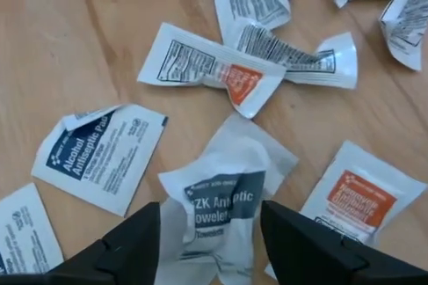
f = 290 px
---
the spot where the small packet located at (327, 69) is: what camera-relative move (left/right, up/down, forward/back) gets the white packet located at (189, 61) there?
right by 5.8 cm, then down by 0.8 cm, then back by 1.3 cm
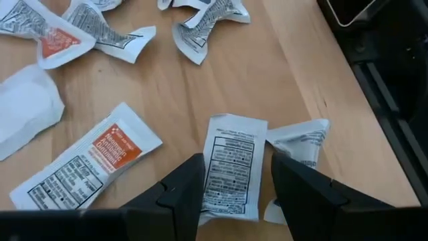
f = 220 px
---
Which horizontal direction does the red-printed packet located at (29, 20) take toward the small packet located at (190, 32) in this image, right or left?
right
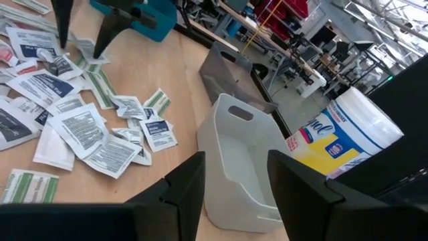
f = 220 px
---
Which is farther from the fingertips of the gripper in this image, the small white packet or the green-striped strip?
the small white packet
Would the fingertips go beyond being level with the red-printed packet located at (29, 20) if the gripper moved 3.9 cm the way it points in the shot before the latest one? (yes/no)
yes
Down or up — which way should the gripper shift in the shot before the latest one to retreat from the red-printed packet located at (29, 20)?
down
